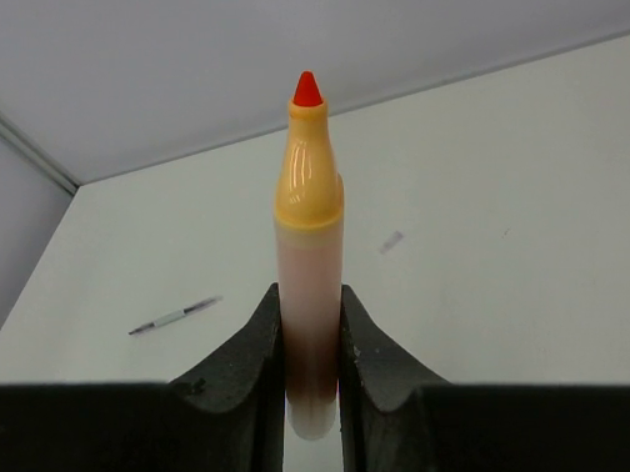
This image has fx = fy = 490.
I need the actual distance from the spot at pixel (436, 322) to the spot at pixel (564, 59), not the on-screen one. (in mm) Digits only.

407

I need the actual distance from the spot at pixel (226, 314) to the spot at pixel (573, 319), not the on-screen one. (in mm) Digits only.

389

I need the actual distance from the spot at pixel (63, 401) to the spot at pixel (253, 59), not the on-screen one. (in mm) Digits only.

767

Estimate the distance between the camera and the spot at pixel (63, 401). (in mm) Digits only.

35

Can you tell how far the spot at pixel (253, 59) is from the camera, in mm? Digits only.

744

